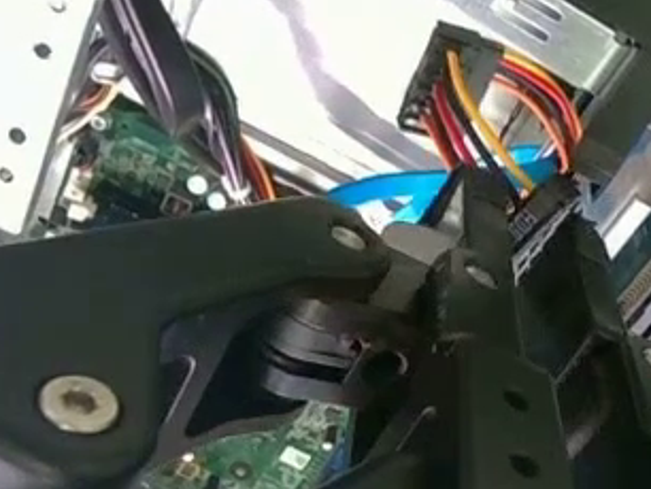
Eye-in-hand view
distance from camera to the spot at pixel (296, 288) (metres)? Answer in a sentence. That's 0.104 metres.
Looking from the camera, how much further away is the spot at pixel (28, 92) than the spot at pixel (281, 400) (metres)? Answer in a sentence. The gap is 0.067 metres.
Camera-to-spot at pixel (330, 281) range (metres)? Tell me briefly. 0.108 metres, roughly.
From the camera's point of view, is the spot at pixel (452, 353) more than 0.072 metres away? Yes
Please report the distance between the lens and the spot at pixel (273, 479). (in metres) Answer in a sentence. The camera is 0.431 metres from the spot at pixel (273, 479).
